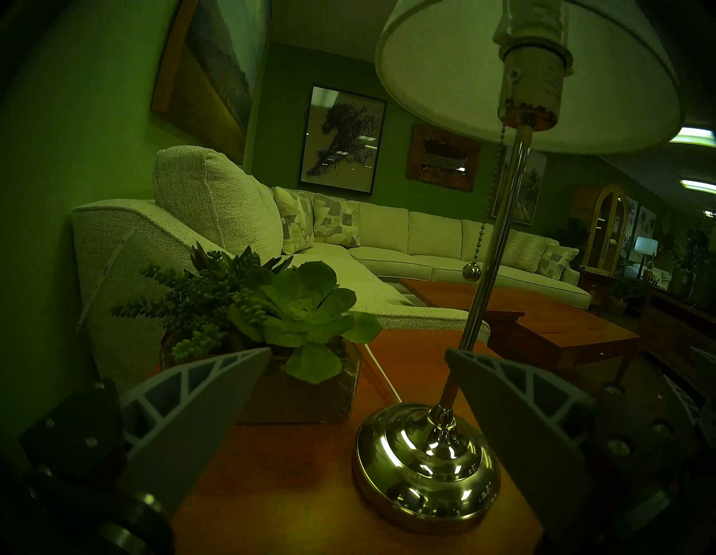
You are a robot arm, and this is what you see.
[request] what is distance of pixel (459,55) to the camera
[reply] about 0.19 meters
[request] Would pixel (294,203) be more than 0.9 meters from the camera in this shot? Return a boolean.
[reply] true
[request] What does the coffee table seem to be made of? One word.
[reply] Wood
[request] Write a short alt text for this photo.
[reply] A gripper reaches toward a table lamp and a potted succulent on a side table, with a large sectional sofa behind.
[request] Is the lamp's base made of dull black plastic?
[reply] No, it's shiny metal.
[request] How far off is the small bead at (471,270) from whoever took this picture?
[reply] about 0.20 meters
